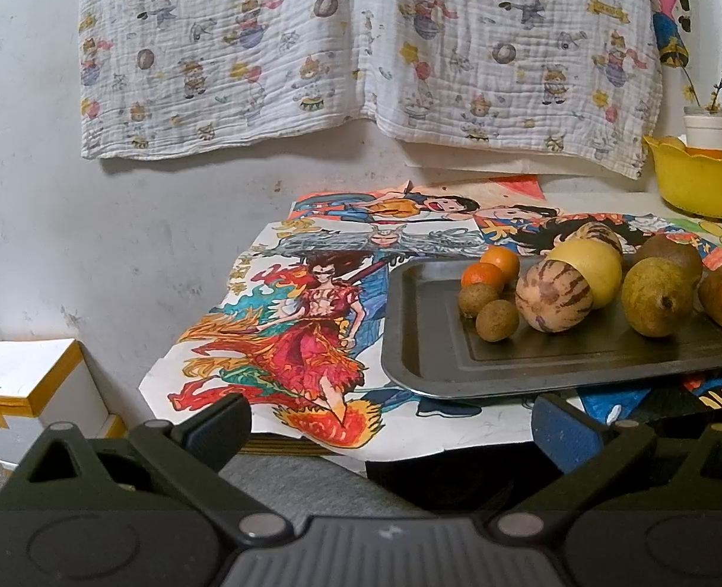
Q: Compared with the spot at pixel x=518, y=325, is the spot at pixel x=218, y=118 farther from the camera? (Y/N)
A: Y
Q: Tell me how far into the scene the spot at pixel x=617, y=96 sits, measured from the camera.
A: Approx. 537 mm
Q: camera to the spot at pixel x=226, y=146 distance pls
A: Approx. 634 mm
